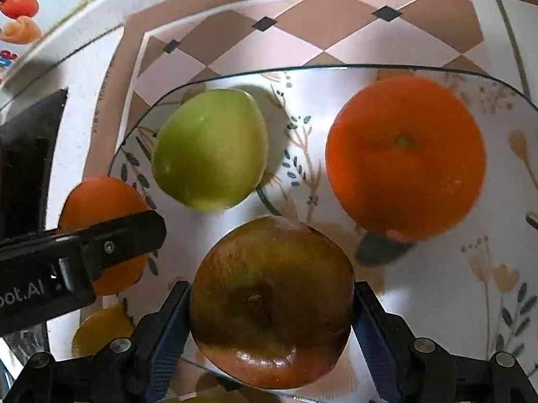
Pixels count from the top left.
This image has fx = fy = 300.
### If the items were listed from top to bottom as they appear in the image, would the brownish apple at pixel x=271, y=301 come after the green apple at pixel x=209, y=148?
yes

### Suppose the image is a map with north at the bottom. Is the brownish apple at pixel x=271, y=301 north of the green apple at pixel x=209, y=148?
yes

